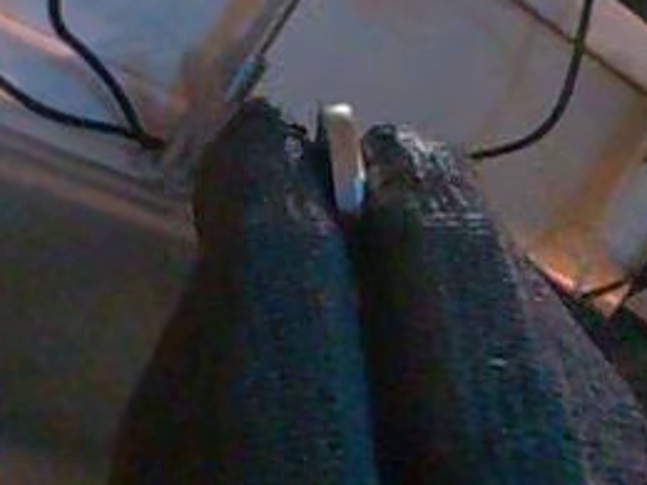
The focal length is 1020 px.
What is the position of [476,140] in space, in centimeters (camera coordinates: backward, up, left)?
(-72.4, 7.2, -10.9)

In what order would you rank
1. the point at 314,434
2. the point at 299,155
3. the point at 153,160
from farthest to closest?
the point at 153,160, the point at 299,155, the point at 314,434

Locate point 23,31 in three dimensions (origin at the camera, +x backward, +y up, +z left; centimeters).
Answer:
(-51.7, 11.1, 16.0)

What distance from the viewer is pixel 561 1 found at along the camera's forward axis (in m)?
0.676

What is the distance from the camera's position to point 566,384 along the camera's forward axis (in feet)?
0.216

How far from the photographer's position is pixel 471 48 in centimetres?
67.4

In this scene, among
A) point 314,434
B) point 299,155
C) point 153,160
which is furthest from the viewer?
point 153,160

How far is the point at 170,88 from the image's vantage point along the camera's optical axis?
1.892ft

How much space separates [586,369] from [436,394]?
0.011 metres

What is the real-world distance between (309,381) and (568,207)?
2.545 feet

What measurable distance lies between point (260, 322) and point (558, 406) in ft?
0.062

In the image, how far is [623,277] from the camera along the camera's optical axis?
685 millimetres

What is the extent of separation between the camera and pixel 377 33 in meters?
0.628

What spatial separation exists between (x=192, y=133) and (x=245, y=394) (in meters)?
0.457

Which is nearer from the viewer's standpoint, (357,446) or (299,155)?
(357,446)

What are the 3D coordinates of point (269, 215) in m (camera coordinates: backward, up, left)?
(-0.074, 0.002, 0.004)

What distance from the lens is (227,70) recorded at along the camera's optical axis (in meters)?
0.538

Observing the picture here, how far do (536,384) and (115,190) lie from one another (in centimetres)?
44.8

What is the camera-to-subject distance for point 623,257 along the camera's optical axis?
688 millimetres

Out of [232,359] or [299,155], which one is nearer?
[232,359]

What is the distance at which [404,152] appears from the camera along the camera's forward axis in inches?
3.40

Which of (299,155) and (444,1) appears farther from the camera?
(444,1)

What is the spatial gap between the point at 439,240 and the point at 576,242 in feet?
2.427
